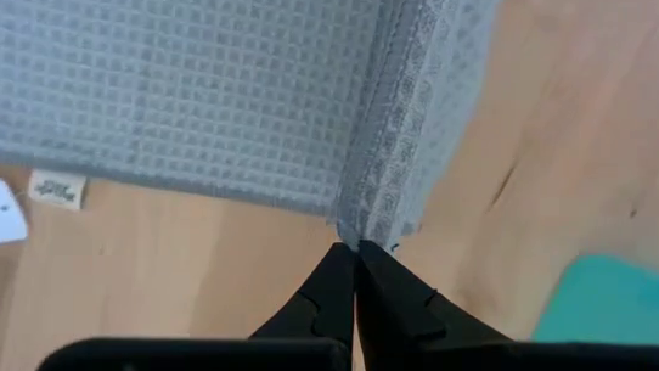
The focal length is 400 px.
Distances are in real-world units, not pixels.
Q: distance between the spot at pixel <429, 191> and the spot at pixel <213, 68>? Around 12.8 centimeters.
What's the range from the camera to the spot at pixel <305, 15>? Somewhere near 18.6 centimeters.
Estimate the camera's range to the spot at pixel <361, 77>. That's 19.7 centimeters.
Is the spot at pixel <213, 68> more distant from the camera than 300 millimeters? no
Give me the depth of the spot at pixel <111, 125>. Somewhere near 18.3 centimeters.
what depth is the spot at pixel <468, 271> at 23.6 centimeters.
